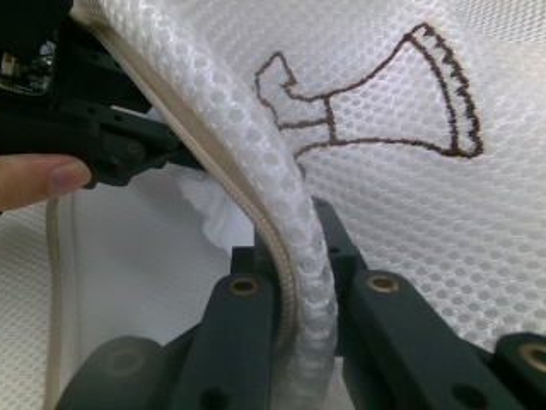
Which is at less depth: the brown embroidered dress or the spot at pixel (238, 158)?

Of the brown embroidered dress and the spot at pixel (238, 158), nearest the camera position is the spot at pixel (238, 158).

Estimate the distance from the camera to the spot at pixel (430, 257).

The spot at pixel (430, 257) lies at roughly 15.7 cm from the camera.

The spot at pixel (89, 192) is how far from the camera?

The estimated depth of the spot at pixel (89, 192) from the camera is 22.2 cm.

